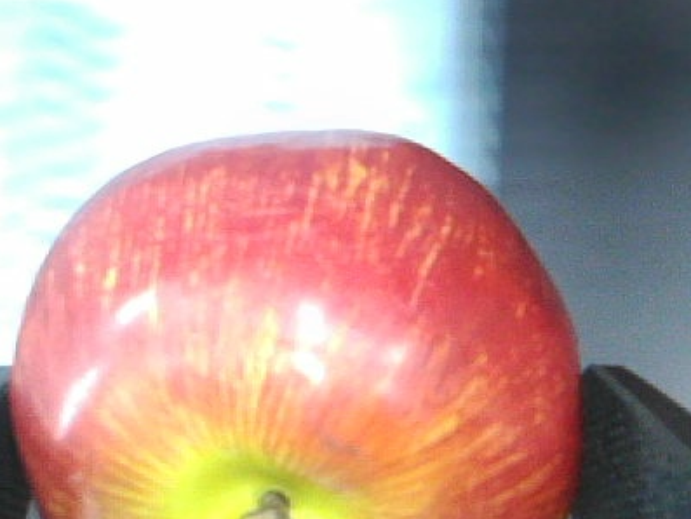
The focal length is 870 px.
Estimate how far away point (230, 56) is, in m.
0.38
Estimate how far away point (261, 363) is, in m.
0.10
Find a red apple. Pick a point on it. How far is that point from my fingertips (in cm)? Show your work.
Where the fingertips would meet: at (299, 435), depth ≈ 12.0 cm
Red apple: at (296, 397), depth ≈ 10.0 cm
Ahead = object depth - fingertip depth = 10.0 - 12.0 = -2.0 cm
Right of the fingertips ≈ 0.0 cm
Down from the fingertips ≈ -0.9 cm
Distance = sqrt(ahead^2 + right^2 + down^2) = sqrt((-2.0)^2 + 0.0^2 + (-0.9)^2) = 2.2 cm
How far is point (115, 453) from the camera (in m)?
0.10
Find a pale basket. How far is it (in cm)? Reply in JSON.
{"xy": [183, 30], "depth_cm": 38.1}
